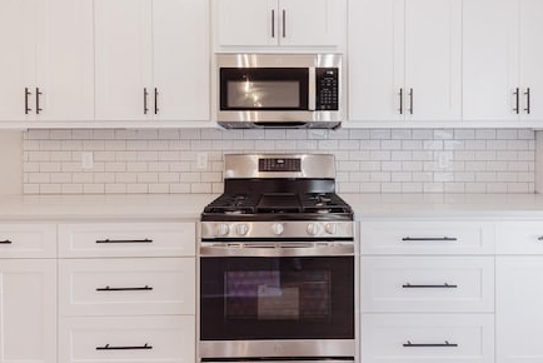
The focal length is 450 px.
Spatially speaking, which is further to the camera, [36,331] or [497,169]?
[497,169]

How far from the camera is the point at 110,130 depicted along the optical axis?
305cm

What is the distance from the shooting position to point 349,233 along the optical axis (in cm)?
222

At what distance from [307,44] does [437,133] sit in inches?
45.7

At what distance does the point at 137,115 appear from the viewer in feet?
8.74

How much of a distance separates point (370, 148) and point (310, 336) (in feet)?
4.43

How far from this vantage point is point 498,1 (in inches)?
101

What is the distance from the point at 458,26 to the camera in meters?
2.59

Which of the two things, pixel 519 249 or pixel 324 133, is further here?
pixel 324 133

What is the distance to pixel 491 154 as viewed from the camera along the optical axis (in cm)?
304

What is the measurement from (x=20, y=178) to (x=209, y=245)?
171 cm

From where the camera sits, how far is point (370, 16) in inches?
102

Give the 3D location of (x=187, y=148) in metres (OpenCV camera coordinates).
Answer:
(-0.57, -0.23, 3.05)

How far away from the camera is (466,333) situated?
237cm

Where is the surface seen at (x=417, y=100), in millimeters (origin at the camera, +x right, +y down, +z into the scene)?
(876, -486, 2640)

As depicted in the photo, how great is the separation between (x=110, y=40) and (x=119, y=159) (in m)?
0.82

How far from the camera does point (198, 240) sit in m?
2.33

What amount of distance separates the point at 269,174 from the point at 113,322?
123 centimetres

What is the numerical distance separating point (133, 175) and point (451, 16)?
89.4 inches

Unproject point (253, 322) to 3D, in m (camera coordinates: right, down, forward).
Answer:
(-0.09, 0.68, 2.25)

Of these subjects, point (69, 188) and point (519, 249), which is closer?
point (519, 249)
